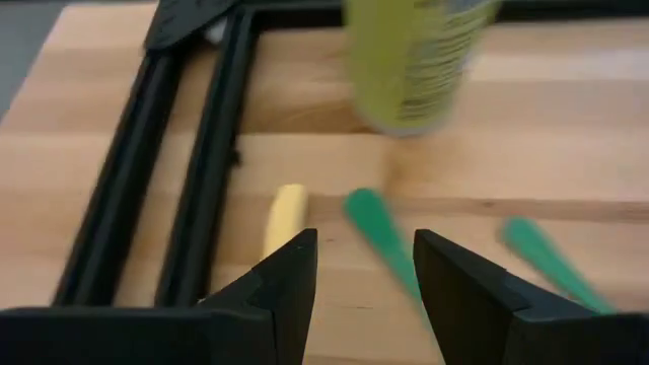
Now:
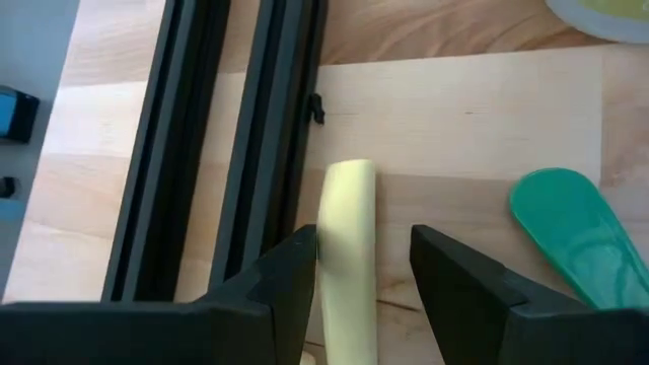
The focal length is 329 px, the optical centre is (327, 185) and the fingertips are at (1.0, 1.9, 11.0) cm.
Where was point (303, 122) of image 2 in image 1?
[228, 166]
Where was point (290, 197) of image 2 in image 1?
[219, 211]
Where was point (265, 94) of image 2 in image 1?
[207, 146]
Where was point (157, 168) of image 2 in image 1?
[120, 192]
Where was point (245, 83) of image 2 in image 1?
[196, 135]
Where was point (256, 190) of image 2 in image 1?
[200, 204]
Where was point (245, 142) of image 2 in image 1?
[194, 174]
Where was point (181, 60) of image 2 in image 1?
[145, 120]
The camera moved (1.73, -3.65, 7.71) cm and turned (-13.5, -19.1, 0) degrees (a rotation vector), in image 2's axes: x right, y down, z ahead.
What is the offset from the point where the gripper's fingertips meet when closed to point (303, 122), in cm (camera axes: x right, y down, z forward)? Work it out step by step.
Match in image 1: (228, 166)
Lens distortion: small
Without the rotation = (228, 166) rotated by (13.5, 19.1, 0) degrees = (339, 88)
Disparity in x = 339 − 303 = 36 px
Pixels from centre = 339 − 327 = 12 px
Depth = (focal length × move right − pixels from centre × move ahead) / disparity = (329 × 1.73 − 12 × 7.71) / 36 = (569.17 − 92.52) / 36 = 476.65 / 36 = 13.2 cm
Right of the camera = (x − centre x) × depth / focal length = (303 − 327) × 13.2 / 329 = -1.0 cm
Down from the camera = (y − centre y) × depth / focal length = (122 − 185) × 13.2 / 329 = -2.5 cm
From the fingertips = (right, down, depth) − fingertips = (-1.0, -2.5, 13.2) − (1.0, 1.9, 11.0) = (-2.0, -4.4, 2.2) cm
Is that point where the fingertips would close? no
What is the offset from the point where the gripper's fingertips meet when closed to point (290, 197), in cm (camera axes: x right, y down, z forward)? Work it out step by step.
Match in image 1: (219, 211)
Lens distortion: small
Without the rotation = (219, 211) rotated by (13.5, 19.1, 0) degrees = (332, 133)
Disparity in y = 133 − 197 = -64 px
Pixels from centre = 133 − 185 = -52 px
Depth = (focal length × move down − pixels from centre × move ahead) / disparity = (329 × (-3.65) − (-52) × 7.71) / (-64) = (-1200.85 − (-400.92)) / (-64) = -799.93 / (-64) = 12.5 cm
Right of the camera = (x − centre x) × depth / focal length = (290 − 327) × 12.5 / 329 = -1.4 cm
Down from the camera = (y − centre y) × depth / focal length = (197 − 185) × 12.5 / 329 = 0.5 cm
From the fingertips = (right, down, depth) − fingertips = (-1.4, 0.5, 12.5) − (1.0, 1.9, 11.0) = (-2.4, -1.4, 1.5) cm
Is that point where the fingertips would close? no
